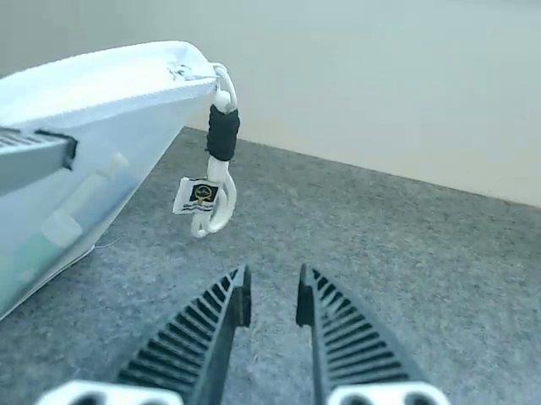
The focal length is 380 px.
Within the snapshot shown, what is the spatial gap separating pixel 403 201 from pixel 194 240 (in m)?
0.235

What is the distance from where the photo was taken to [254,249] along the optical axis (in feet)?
1.137

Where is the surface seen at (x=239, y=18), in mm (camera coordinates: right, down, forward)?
(-47, -213, 442)

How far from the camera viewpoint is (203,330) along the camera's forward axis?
95 mm

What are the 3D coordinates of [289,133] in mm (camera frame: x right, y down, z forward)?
(12, -92, 503)

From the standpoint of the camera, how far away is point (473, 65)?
0.393 meters

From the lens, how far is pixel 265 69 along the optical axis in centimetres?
46.6

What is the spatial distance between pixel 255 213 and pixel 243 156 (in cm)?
12.3

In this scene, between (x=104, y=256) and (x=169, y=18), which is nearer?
(x=104, y=256)

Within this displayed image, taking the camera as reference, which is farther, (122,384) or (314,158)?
(314,158)

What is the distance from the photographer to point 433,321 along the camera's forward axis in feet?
0.961

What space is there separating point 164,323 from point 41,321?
0.750ft

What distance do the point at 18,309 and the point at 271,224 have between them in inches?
8.46

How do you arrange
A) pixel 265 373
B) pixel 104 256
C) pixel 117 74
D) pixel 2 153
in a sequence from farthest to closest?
pixel 104 256 → pixel 265 373 → pixel 117 74 → pixel 2 153

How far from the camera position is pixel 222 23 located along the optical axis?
452 millimetres

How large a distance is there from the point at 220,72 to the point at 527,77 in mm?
340

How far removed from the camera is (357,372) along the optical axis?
0.082m

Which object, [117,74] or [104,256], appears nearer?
[117,74]

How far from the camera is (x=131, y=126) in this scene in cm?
18.0

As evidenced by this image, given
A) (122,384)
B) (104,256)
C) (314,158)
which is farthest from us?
(314,158)

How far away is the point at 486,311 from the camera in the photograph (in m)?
0.306

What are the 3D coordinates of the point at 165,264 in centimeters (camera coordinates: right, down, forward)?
(-9.7, 5.2, 32.2)

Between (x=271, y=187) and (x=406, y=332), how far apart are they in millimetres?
215
